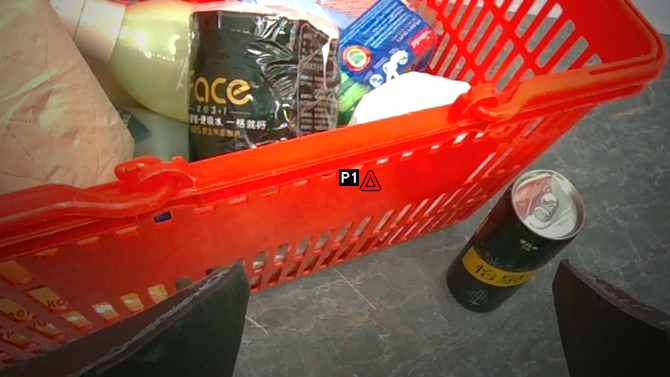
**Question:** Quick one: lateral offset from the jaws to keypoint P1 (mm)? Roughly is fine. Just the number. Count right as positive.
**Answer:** -18

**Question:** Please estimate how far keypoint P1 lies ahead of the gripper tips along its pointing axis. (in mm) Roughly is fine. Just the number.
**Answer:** 124

